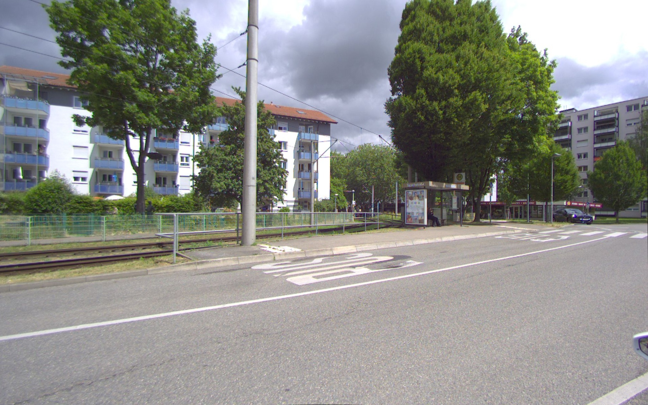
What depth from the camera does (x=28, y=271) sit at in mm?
6907

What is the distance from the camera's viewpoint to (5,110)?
114 feet

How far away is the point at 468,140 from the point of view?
21.7 metres

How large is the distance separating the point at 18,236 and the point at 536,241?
70.1 feet

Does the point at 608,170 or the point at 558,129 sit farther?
the point at 558,129

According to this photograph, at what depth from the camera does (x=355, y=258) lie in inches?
337

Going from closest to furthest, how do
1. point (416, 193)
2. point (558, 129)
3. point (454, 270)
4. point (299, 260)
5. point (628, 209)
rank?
point (454, 270) → point (299, 260) → point (416, 193) → point (628, 209) → point (558, 129)

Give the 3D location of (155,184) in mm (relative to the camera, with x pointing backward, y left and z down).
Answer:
(-39618, 20345, -2357)

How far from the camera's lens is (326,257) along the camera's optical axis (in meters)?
8.76

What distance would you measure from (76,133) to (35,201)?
16.5 meters

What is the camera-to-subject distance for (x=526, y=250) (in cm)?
1055

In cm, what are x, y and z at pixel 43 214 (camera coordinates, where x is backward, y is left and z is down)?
(-2472, 2109, 68)

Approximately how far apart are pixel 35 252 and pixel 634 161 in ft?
195

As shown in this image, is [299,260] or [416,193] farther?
[416,193]

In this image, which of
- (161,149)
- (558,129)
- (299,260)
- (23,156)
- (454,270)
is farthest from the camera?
(558,129)

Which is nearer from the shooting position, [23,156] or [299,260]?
[299,260]

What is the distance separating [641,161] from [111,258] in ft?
220

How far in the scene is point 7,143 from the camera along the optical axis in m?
35.0

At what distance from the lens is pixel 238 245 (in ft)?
30.5

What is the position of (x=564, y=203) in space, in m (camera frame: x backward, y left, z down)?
(-58.25, -41.66, -0.27)

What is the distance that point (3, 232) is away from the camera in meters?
14.1

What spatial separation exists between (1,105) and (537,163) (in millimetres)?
53139

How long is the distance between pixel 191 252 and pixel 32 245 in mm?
9072
